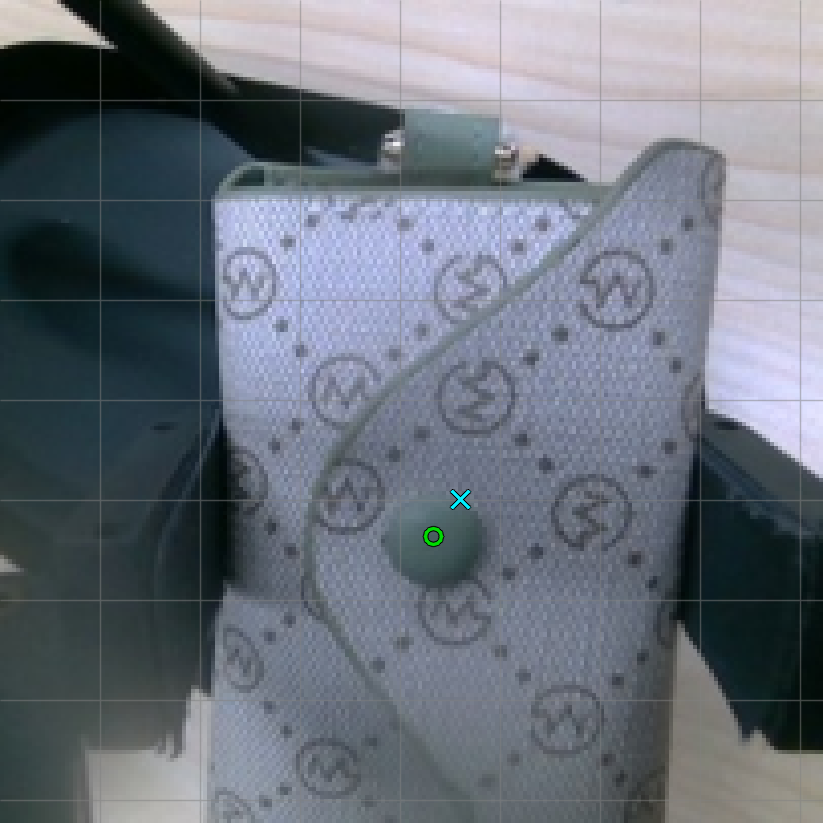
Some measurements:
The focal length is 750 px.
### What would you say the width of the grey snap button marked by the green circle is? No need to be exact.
1 centimetre

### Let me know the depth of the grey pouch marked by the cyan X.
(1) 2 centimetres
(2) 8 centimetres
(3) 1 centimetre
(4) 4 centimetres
(2) 8 centimetres

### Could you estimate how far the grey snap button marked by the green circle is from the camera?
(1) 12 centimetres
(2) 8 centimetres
(2) 8 centimetres

